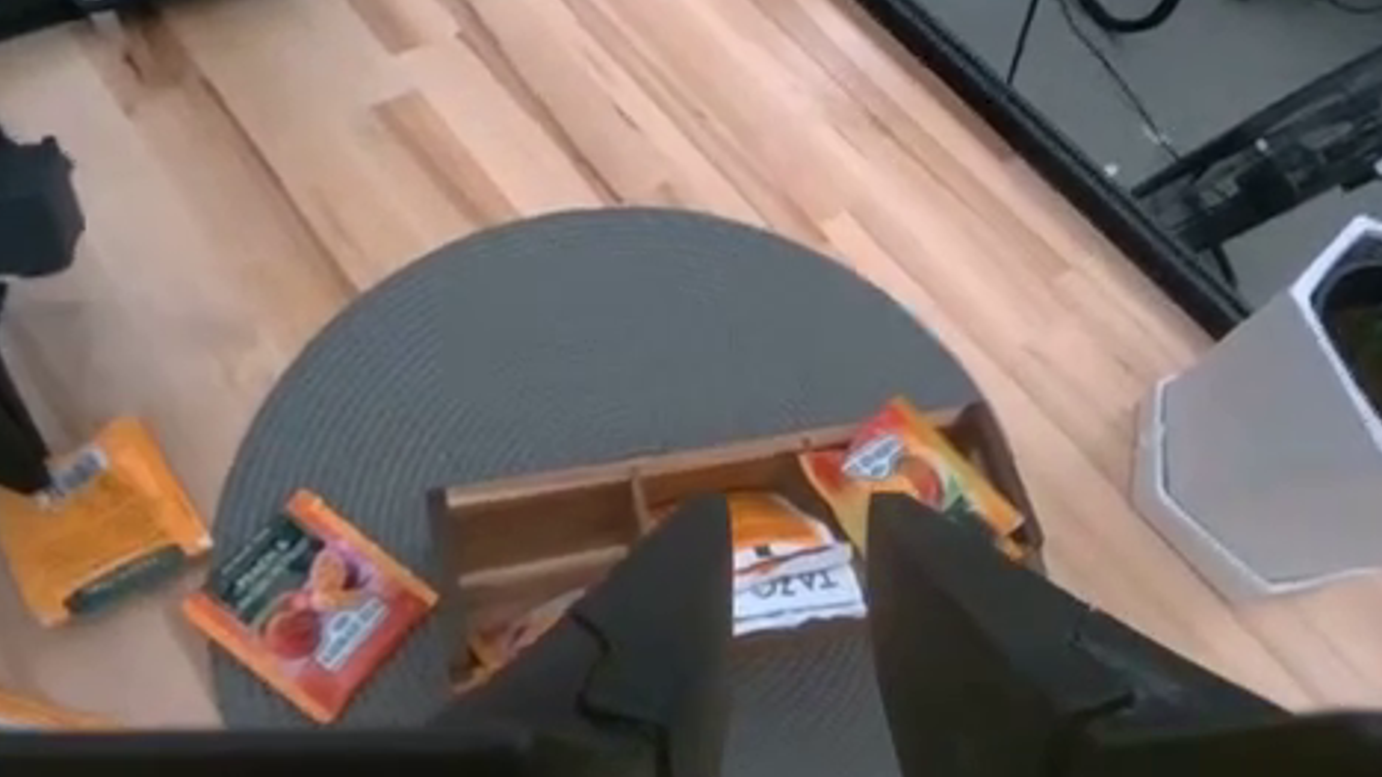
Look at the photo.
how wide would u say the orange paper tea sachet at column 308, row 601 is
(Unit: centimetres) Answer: 7.6cm
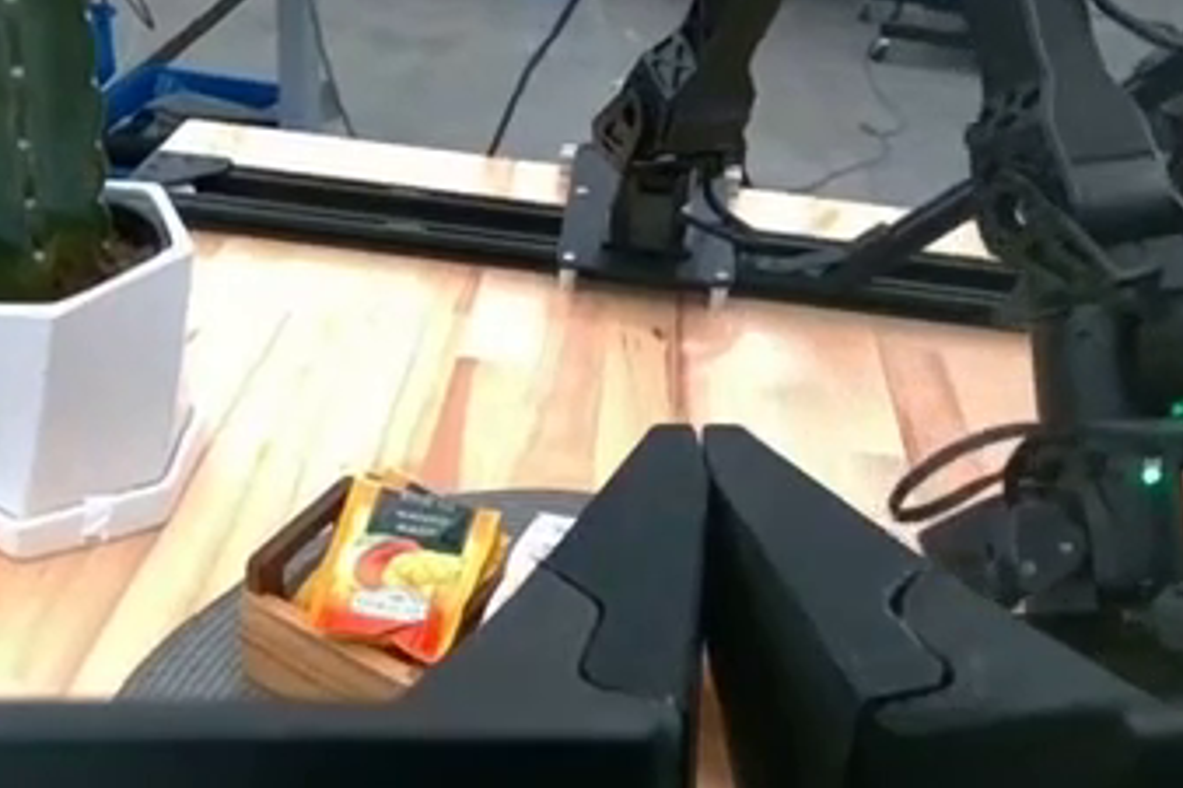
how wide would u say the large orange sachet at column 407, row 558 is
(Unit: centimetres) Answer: 6.4cm
